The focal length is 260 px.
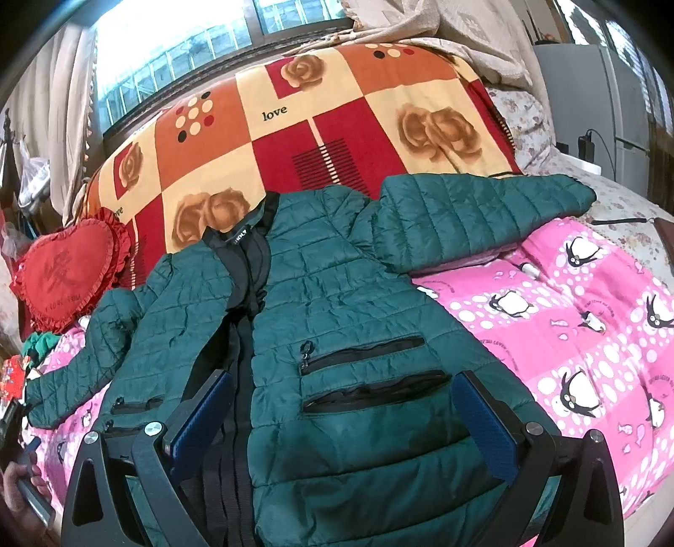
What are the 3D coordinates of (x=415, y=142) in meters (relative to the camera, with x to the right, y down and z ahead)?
(0.152, -0.312, 0.433)

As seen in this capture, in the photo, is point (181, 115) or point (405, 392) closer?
point (405, 392)

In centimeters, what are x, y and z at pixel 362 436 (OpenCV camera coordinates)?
(1.5, 8.7, 14.8)

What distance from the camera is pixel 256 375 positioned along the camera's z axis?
21.7 centimetres

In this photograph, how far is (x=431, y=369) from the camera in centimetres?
18.5

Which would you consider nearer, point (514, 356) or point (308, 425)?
point (308, 425)

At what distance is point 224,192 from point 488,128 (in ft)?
1.907

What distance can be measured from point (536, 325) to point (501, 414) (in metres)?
0.210

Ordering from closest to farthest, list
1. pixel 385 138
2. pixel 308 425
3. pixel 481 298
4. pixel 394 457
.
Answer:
pixel 394 457 → pixel 308 425 → pixel 481 298 → pixel 385 138

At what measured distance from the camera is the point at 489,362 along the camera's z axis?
0.175 m

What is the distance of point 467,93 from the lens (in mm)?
393

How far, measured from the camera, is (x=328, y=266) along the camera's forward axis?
0.364 m

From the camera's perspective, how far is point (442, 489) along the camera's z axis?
10.6 centimetres

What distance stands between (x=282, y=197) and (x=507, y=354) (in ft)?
1.386

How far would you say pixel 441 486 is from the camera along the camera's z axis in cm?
10.8

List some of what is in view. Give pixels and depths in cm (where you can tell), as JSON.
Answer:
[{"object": "checked rose blanket", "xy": [337, 126], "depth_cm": 44.0}, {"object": "pink penguin-print quilt", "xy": [589, 320]}, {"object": "dark green quilted jacket", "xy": [337, 303], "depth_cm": 30.0}, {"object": "red frilled heart cushion", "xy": [71, 278]}]

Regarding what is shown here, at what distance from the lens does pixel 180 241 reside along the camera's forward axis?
0.480 meters

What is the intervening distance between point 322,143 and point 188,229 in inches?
13.06
